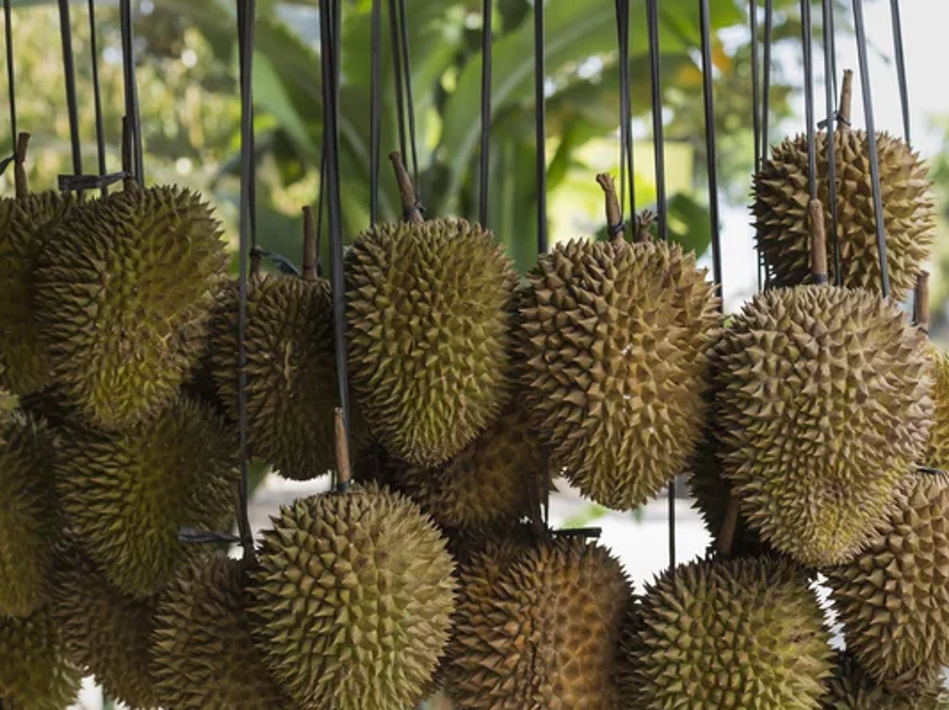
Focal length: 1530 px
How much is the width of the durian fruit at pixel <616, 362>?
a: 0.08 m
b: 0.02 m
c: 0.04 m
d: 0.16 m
d

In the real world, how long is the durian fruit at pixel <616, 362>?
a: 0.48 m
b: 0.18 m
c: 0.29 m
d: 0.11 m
c

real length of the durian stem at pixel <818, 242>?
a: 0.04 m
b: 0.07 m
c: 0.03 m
b

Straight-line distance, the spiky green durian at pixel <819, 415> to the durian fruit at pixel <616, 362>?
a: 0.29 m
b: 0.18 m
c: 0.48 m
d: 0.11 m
b

